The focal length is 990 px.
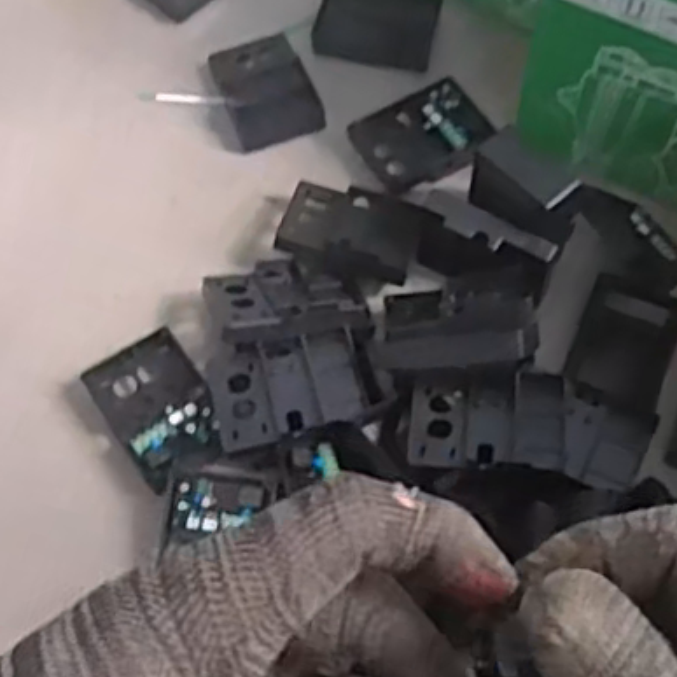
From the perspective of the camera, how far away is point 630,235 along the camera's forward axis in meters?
0.89

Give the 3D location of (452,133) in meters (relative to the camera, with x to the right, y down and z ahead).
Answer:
(0.111, -0.197, 0.963)

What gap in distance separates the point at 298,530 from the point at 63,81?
3.054ft

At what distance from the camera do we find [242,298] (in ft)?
2.80

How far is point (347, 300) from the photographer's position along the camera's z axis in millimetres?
854

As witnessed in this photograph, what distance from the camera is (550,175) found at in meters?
0.83

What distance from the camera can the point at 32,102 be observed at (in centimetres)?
104.7

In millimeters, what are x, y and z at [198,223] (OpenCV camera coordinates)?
(-131, -108, 959)

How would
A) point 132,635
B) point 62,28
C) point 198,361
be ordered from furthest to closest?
point 62,28 > point 198,361 > point 132,635

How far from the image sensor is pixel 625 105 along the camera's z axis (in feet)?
2.85

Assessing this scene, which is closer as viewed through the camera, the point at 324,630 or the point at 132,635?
the point at 132,635

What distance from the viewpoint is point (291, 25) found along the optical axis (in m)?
1.06

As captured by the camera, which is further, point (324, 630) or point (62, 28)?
point (62, 28)

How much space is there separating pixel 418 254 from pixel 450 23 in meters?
0.30

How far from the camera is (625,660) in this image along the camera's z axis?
0.702 ft

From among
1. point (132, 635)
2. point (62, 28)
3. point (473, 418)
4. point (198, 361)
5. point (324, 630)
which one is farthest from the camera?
point (62, 28)

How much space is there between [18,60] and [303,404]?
0.52 metres

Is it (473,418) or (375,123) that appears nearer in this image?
(473,418)

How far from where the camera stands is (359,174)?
974mm

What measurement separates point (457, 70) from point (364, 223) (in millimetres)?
238

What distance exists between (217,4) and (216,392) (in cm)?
47.9

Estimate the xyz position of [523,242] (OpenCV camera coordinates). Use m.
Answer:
(0.161, -0.083, 0.855)

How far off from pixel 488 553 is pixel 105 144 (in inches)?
33.65
